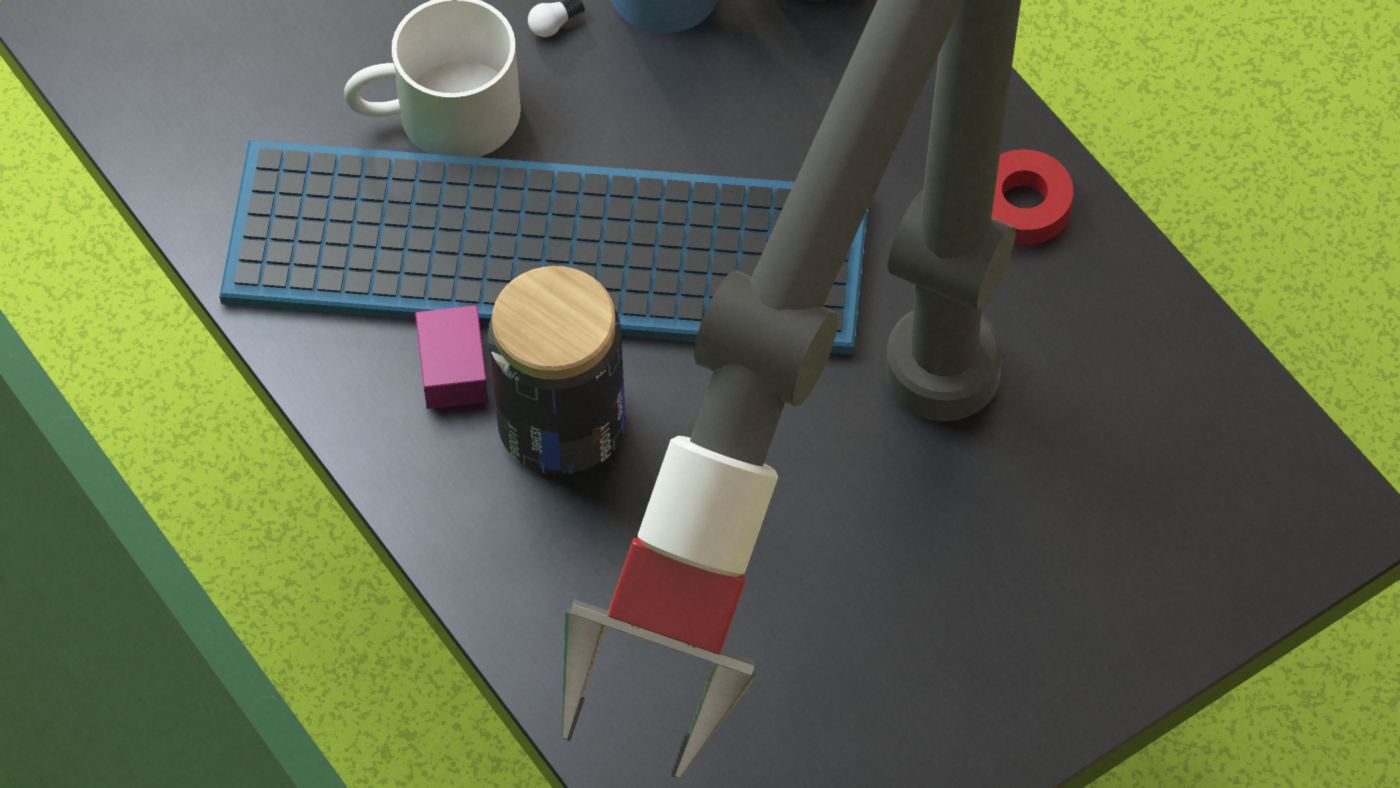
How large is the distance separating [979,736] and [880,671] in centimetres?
7.8

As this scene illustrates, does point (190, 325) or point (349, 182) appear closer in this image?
point (349, 182)

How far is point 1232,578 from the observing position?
2773 millimetres

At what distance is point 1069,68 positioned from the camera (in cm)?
373.8

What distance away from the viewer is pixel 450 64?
2988mm

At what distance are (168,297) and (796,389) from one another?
133.0cm

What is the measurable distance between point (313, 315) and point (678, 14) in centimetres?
34.4

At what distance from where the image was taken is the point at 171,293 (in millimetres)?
3628

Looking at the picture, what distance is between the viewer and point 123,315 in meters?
3.62

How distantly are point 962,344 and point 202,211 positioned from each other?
1.794 ft

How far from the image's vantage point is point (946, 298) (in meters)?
2.73

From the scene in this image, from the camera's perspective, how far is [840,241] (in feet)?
7.88

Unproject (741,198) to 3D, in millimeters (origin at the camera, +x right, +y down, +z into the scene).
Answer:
(29, -135, 2911)

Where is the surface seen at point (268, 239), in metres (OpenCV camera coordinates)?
(-0.296, -0.106, 2.902)

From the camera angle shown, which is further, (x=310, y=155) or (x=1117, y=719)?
(x=310, y=155)

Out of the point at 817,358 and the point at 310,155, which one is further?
the point at 310,155

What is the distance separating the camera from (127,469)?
3538mm
